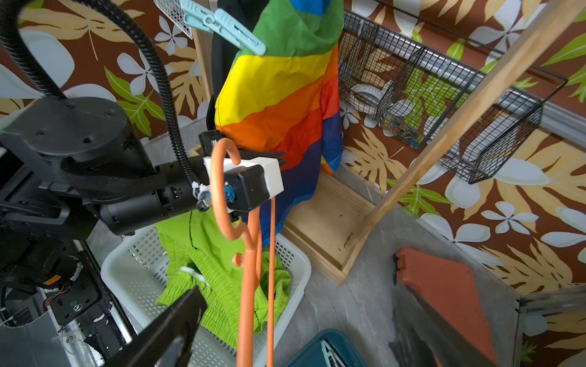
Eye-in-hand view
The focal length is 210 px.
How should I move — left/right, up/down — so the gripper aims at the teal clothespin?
8.8 cm left and 13.5 cm up
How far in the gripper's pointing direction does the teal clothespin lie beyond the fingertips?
21.6 cm
